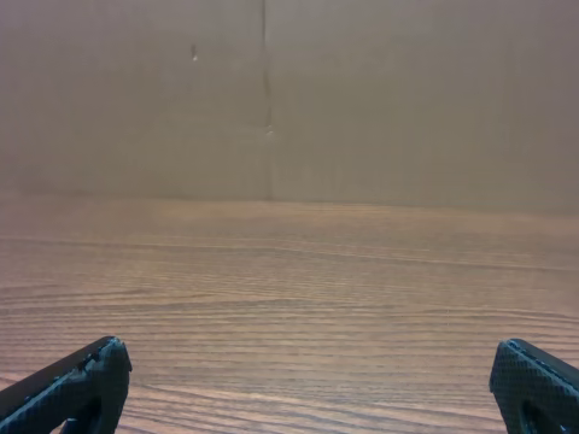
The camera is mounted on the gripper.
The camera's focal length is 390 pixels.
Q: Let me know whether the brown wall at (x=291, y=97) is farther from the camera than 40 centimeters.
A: Yes
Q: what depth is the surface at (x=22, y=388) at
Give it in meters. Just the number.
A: 0.07
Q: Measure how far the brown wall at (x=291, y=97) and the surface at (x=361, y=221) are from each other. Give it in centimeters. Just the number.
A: 21
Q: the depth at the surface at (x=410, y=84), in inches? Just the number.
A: 21
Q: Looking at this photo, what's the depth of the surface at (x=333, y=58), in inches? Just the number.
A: 21
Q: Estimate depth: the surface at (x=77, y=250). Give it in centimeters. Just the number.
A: 51
